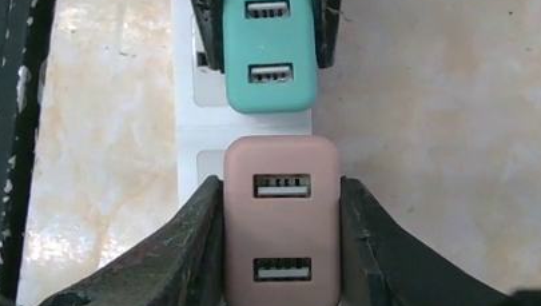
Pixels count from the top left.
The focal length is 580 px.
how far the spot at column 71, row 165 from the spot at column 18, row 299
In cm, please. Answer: Roughly 6.0 cm in a straight line.
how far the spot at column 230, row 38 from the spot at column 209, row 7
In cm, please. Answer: Roughly 1.0 cm in a straight line.
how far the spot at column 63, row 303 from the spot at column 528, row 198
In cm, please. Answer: Roughly 20.5 cm in a straight line.
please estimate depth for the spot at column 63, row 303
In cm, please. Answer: Its depth is about 7.6 cm.
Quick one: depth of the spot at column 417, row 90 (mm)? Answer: It's roughly 233 mm from the lens.
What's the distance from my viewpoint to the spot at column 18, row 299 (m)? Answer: The camera is 0.248 m from the spot at column 18, row 299.
